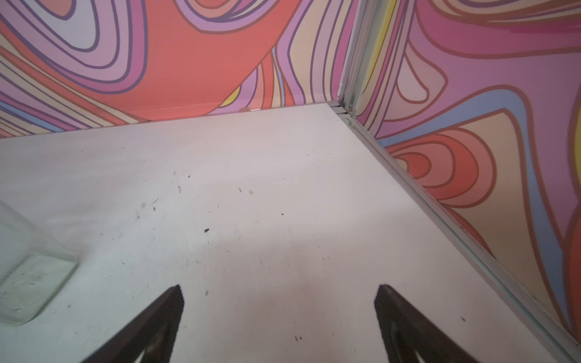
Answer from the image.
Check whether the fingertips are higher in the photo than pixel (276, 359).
Yes.
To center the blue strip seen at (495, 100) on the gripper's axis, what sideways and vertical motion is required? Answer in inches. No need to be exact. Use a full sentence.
Pointing the fingers straight at the blue strip seen at (495, 100) calls for a shift of 9 in right and 2 in up.
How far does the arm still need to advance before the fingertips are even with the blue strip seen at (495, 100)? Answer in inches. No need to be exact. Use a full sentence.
Measured along the approach axis, the fingertips are short of the blue strip seen at (495, 100) by 7 in.
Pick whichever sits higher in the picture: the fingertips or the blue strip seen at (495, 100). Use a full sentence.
In the picture, the blue strip seen at (495, 100) appears higher than the fingertips.
